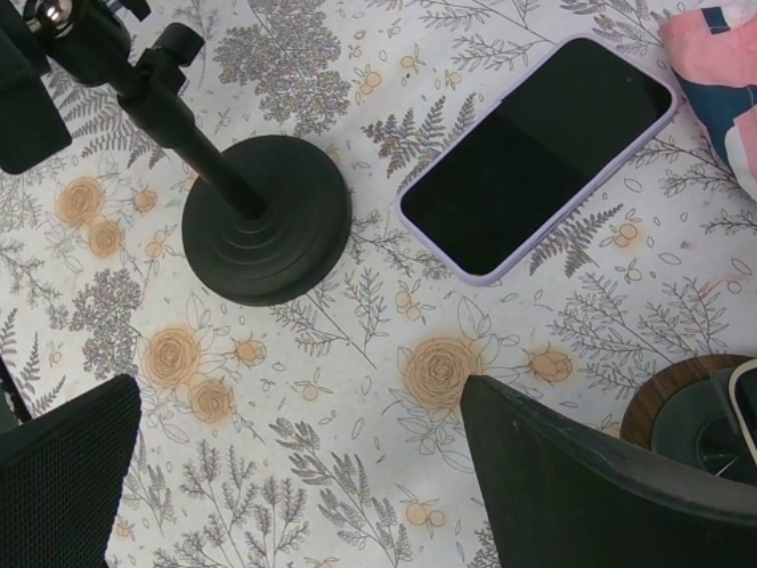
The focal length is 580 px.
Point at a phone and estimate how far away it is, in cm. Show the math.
Pixel: (500, 186)
Opposite edges: (433, 250), (633, 64)
Apparent span = sqrt((633 - 433)**2 + (250 - 64)**2) = 273 px
Real span ~ 14.9 cm
Depth = focal length * real span / apparent span = 580 * 14.9 / 273 = 31.7 cm
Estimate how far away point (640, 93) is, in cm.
30.9
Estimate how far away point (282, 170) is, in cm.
36.0
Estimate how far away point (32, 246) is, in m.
0.432
